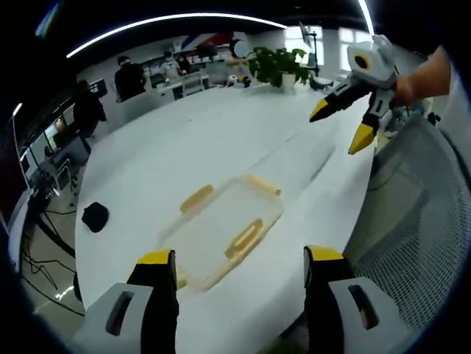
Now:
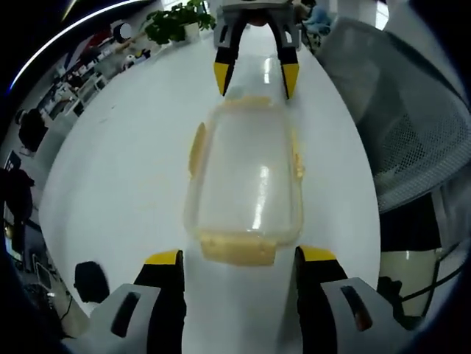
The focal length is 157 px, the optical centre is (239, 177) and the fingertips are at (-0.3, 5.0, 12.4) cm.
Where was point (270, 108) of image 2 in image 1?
[272, 199]
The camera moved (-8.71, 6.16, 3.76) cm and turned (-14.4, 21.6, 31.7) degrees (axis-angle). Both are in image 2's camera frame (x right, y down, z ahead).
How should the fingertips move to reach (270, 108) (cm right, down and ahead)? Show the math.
Same point in image 1: (272, 199)
Lens distortion: small
Without the rotation = (272, 199) rotated by (14.4, -21.6, -31.7) degrees = (211, 157)
Parallax in x = 211 − 270 = -59 px
Pixels from centre = 211 − 239 = -28 px
Depth = (focal length × move right − pixels from centre × move ahead) / parallax = (157 × (-8.71) − (-28) × 3.76) / (-59) = (-1367.47 − (-105.28)) / (-59) = -1262.19 / (-59) = 21.4 cm
Right of the camera ≈ 4.6 cm
Down from the camera ≈ -10.2 cm
From the fingertips = (right, down, depth) − fingertips = (4.6, -10.2, 21.4) − (-0.3, 5.0, 12.4) = (4.9, -15.2, 9.0) cm
Would the fingertips close on that exact spot? no
